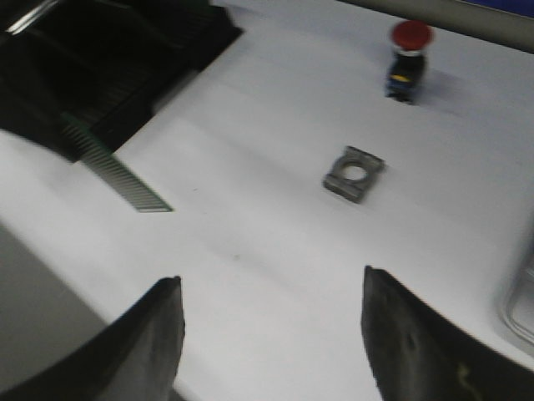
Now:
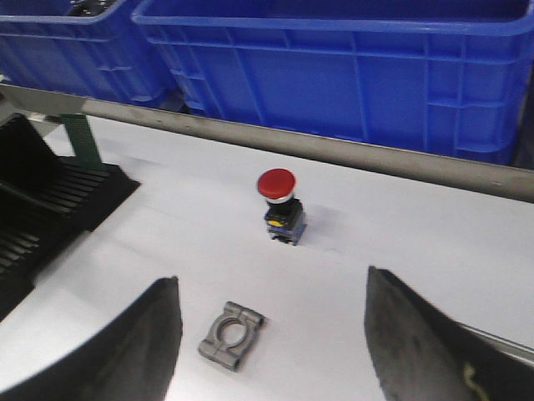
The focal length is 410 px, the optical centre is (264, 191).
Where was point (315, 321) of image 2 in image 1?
[433, 171]
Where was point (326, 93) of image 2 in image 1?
out of view
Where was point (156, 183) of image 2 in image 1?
[258, 32]
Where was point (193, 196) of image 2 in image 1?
[301, 49]
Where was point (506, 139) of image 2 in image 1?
out of view
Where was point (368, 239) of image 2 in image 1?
[487, 106]
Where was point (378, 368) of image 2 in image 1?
on the gripper
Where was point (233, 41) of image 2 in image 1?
out of view
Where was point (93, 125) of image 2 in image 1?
out of view
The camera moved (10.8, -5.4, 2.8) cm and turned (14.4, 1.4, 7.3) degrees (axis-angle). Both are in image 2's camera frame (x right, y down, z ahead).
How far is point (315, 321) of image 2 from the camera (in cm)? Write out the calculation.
In image 1: (433, 171)
Lens distortion: small
With the camera's turn undone = (433, 171) rotated by (-14.4, -1.4, -7.3) degrees = (426, 254)
Shift in x = 426 - 315 = 111 px
Pixels from centre = 426 - 264 = 162 px
Depth = (focal length * move right - pixels from centre * move ahead) / shift = (410 * 10.8 - 162 * 2.8) / 111 = (4428 - 453.6) / 111 = 3974.4 / 111 = 35.8 cm
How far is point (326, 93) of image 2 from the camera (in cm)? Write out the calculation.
In image 1: out of view, so can't triangulate
Estimated depth ≈ 44.5 cm
